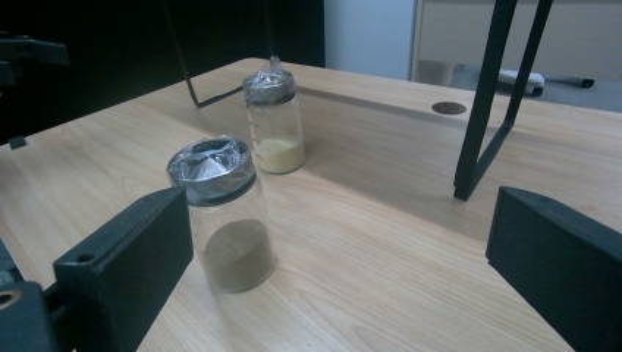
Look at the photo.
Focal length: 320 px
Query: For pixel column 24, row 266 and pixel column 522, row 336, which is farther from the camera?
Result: The farther one is pixel column 24, row 266.
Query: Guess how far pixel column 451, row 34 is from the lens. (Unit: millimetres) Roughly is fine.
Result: Depth: 1597 millimeters.
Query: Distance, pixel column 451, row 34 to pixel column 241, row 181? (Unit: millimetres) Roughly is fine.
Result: It comes to 1740 millimeters.
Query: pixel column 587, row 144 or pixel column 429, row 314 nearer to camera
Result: It looks like pixel column 429, row 314 is nearer.
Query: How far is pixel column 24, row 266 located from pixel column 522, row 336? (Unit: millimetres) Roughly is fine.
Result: 425 millimeters or so.
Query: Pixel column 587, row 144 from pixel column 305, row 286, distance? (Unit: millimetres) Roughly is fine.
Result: Approximately 385 millimeters.
